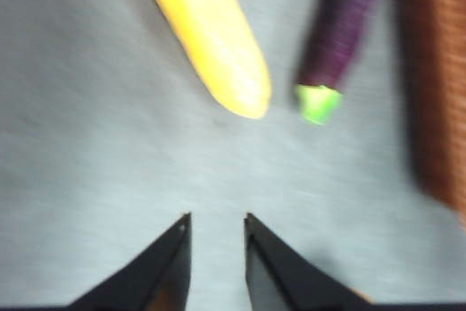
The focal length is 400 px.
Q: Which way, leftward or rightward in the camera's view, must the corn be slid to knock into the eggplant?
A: rightward
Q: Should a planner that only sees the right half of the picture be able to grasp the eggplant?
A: yes
